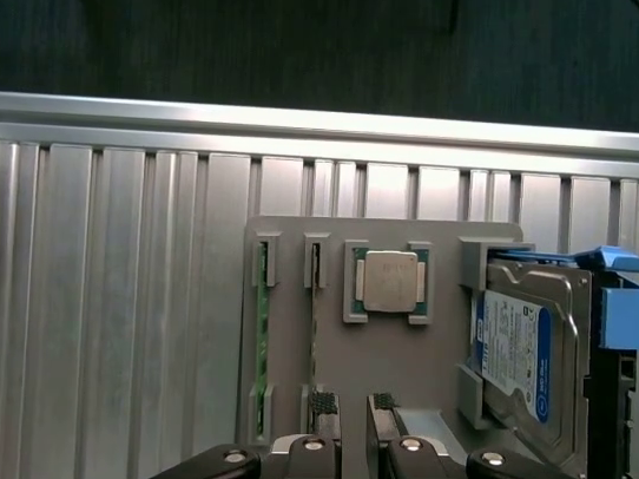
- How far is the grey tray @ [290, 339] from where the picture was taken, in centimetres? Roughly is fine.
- Roughly 34cm.
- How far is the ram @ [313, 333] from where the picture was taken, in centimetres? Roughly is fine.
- Roughly 34cm.
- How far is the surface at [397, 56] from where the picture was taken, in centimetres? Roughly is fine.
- Roughly 120cm.
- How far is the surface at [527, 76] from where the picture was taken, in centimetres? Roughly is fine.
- Roughly 121cm.
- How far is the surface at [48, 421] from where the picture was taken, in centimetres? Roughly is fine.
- Roughly 35cm.
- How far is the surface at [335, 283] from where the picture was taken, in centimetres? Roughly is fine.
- Roughly 34cm.
